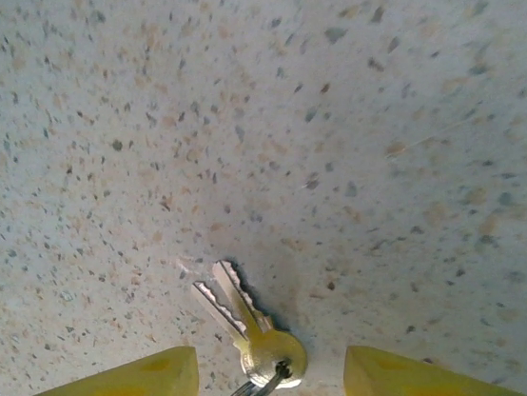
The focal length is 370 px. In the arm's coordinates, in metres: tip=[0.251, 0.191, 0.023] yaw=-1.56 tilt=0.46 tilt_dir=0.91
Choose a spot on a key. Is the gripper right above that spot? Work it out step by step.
Key: at (234, 313)
Where the gripper would land: (286, 342)
Error right in the picture ≈ -0.017 m
Error up in the picture ≈ 0.006 m
Picture right, in the arm's axes = (cos(yaw), sin(yaw)) = (cos(-1.56), sin(-1.56)) = (0.011, -1.000)
Picture up, in the arm's axes = (-sin(yaw), cos(yaw)) = (1.000, 0.011)
Move = error right * picture right + error up * picture up = -0.017 * (0.011, -1.000) + 0.006 * (1.000, 0.011) = (0.006, 0.017) m
New position = tip + move = (0.251, 0.191) + (0.006, 0.017) = (0.257, 0.208) m
Length of the move = sqrt(0.006^2 + 0.017^2) = 0.018 m
Lined up (within 0.02 m)? 0.018 < 0.02, so yes
